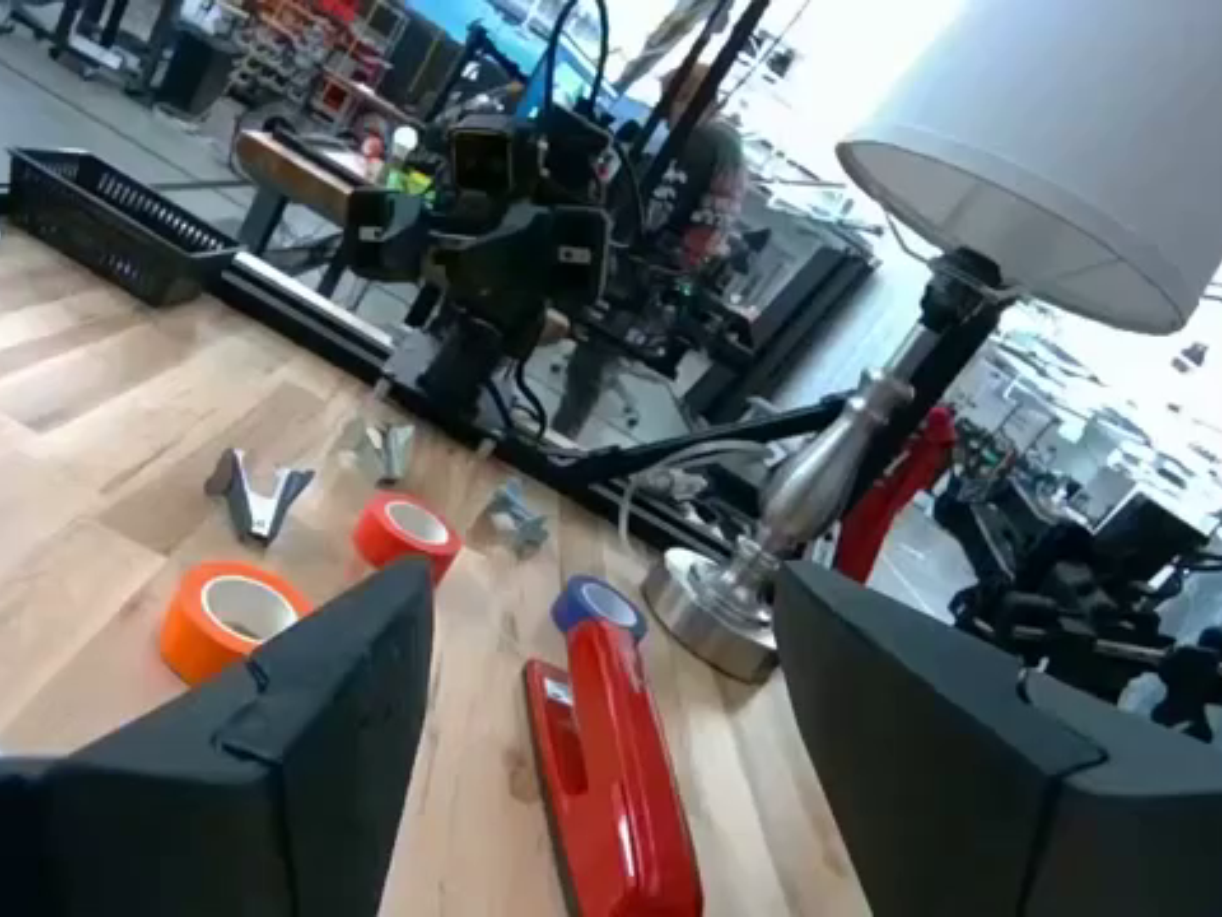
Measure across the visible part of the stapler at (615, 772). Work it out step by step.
Real size ≈ 6.1 cm
Endpoints: (544, 789), (668, 760)
Apparent size = sqrt((668 - 544)^2 + (789 - 760)^2) = 127 px
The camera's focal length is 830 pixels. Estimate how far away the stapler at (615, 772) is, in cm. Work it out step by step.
Depth = focal length * real size / apparent size = 830 * 6.1 / 127 = 39.9 cm
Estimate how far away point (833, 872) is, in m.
0.483
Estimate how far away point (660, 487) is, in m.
0.852
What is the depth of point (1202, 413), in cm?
365.6
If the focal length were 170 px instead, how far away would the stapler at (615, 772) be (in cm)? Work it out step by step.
Depth = focal length * real size / apparent size = 170 * 6.1 / 127 = 8.2 cm
